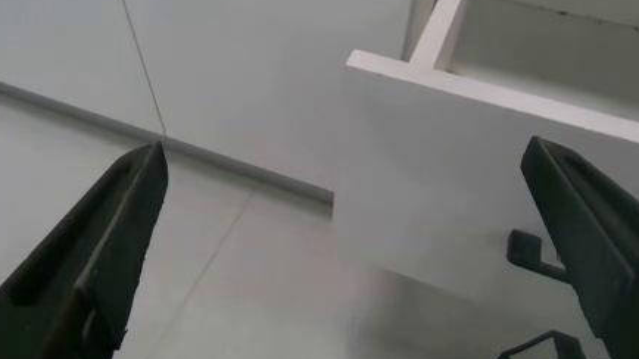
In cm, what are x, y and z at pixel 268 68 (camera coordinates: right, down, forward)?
(-7.0, -14.8, 64.6)

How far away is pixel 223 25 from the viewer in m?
0.62

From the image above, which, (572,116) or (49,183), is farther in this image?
(49,183)

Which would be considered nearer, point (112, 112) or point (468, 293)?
point (468, 293)

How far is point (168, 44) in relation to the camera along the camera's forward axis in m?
0.68

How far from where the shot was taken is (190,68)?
700 mm

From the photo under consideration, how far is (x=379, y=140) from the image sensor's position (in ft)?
1.10

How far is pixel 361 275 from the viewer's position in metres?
0.80

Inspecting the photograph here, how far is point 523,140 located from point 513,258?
9.5cm

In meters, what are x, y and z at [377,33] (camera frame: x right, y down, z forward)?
(0.063, -0.165, 0.550)

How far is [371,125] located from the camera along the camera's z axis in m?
0.33

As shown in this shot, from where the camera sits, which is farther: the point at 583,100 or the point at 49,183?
the point at 49,183

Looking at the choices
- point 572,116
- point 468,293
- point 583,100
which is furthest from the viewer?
point 583,100

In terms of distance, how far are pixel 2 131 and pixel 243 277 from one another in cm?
60.9

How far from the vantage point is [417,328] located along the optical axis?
2.447ft

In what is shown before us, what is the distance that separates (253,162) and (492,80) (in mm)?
400

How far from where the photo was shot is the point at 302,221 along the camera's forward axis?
33.90 inches

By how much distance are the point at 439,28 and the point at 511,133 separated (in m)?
0.14

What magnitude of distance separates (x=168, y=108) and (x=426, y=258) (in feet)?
1.75

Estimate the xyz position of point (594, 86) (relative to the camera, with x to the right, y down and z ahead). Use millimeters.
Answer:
(317, -109, 569)

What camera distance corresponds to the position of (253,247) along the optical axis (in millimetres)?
830

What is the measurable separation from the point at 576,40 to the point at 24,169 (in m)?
0.95

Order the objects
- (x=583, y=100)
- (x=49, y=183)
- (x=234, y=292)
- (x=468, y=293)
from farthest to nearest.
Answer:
(x=49, y=183) → (x=234, y=292) → (x=583, y=100) → (x=468, y=293)
